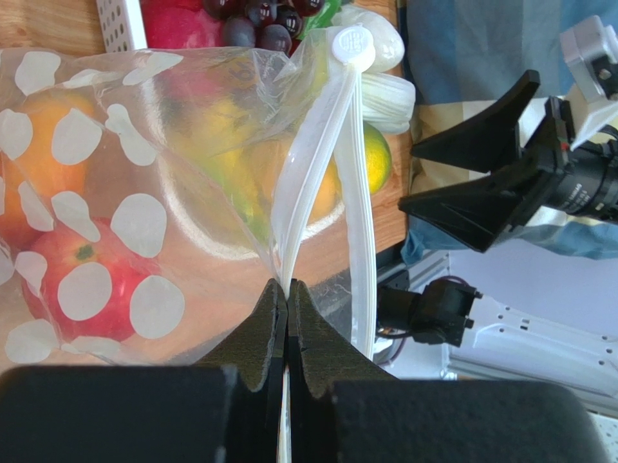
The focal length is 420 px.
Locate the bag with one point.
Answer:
(114,193)

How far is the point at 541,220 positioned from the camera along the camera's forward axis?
0.64 metres

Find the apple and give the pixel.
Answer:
(80, 280)

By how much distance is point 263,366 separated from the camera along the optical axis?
0.07 meters

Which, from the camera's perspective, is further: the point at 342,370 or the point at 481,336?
the point at 481,336

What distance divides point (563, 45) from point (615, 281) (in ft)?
1.94

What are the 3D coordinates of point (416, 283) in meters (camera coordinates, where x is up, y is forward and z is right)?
(-0.099, 0.795, 0.201)

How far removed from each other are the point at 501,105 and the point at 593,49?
100 mm

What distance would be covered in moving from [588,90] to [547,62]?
0.37m

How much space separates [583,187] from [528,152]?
2.64 inches

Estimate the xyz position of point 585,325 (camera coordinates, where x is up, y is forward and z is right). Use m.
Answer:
(-0.168, 0.766, 0.495)

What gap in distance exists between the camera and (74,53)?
305mm

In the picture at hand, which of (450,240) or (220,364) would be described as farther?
(450,240)

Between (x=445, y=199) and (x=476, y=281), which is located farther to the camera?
(x=476, y=281)

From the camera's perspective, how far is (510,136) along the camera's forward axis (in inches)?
14.76

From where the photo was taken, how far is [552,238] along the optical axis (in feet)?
2.19

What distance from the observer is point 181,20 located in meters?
0.26

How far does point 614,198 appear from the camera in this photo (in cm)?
32.2

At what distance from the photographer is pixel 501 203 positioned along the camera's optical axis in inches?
12.58
